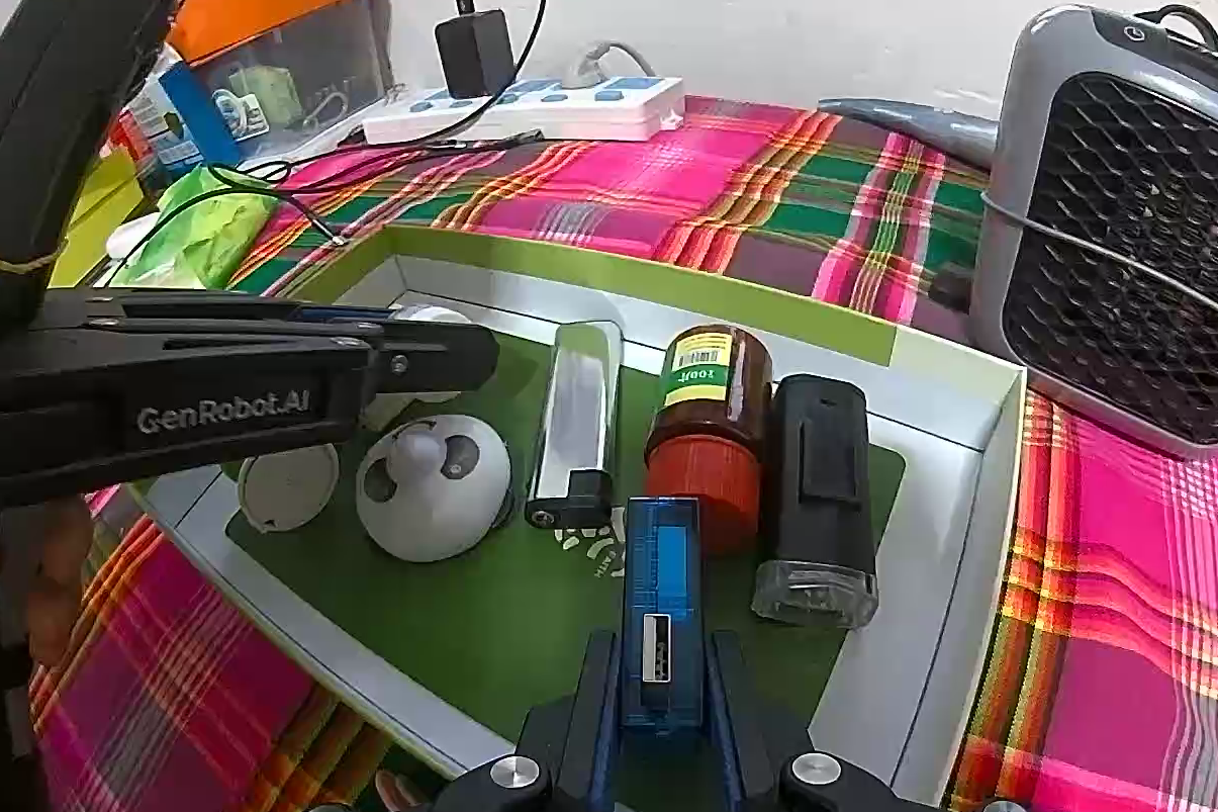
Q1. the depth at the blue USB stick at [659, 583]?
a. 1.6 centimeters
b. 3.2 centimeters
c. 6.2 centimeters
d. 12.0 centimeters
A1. d

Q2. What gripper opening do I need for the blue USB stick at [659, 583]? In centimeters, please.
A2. 1.5 centimeters

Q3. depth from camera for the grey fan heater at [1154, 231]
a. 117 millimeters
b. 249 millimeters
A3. a

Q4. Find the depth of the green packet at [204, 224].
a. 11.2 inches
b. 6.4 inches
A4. a

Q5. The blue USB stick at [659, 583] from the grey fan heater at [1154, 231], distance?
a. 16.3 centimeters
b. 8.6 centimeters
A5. a

